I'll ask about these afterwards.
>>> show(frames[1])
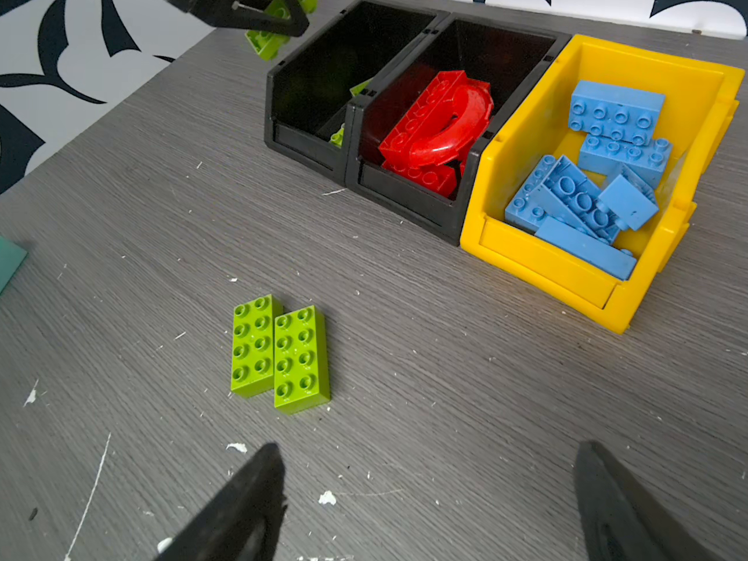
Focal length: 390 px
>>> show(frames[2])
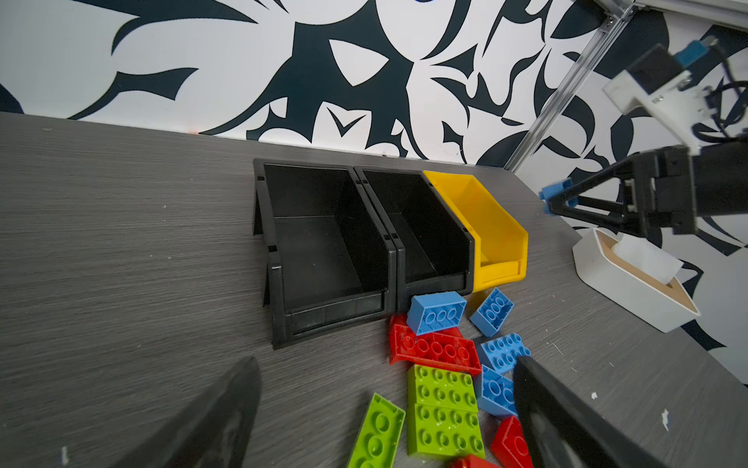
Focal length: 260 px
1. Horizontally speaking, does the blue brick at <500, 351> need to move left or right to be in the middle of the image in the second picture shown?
Left
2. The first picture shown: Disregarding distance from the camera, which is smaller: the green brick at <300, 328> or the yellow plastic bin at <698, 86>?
The green brick
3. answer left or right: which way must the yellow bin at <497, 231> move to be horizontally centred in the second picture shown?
Left
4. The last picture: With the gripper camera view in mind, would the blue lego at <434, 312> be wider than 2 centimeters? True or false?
True
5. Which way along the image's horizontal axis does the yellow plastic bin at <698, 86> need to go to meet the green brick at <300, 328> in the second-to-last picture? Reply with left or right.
Left
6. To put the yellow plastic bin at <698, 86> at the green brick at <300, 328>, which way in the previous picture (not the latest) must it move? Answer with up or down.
Down
